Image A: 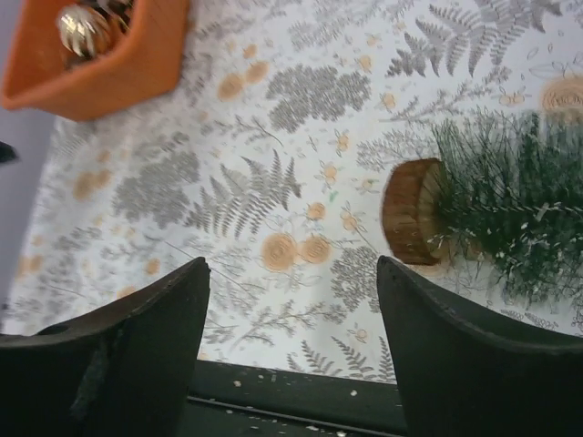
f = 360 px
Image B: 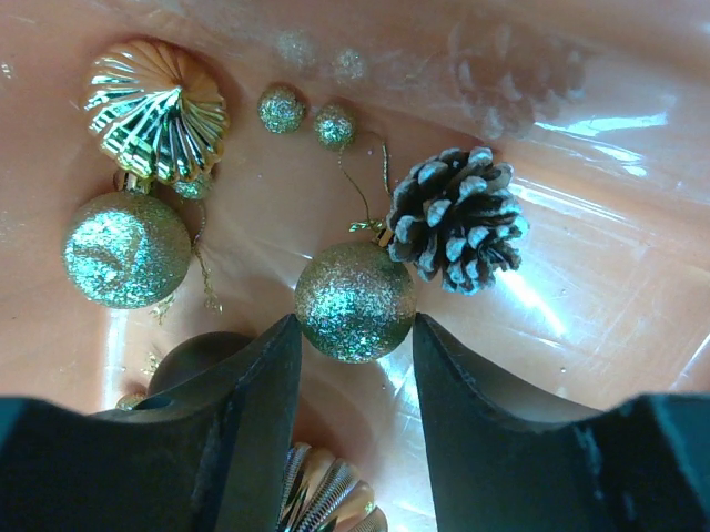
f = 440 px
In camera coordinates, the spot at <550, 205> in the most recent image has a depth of 5.6 inches.
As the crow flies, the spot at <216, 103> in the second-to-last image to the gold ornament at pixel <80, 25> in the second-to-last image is 11.2 inches.
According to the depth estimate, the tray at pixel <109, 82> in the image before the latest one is 18.2 inches from the camera.
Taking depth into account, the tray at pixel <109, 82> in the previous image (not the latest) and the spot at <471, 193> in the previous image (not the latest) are 17.8 inches apart.
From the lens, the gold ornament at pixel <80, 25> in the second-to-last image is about 21.6 inches away.
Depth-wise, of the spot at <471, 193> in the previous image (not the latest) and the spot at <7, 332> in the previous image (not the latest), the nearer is the spot at <471, 193> in the previous image (not the latest).
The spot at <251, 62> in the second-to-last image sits 18.1 inches from the camera.
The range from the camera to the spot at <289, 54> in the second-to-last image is 17.2 inches.
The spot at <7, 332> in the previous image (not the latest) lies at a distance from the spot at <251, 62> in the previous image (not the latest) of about 21.0 inches.
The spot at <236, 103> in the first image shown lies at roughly 17.8 inches from the camera.
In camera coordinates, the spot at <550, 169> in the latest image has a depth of 5.4 inches.
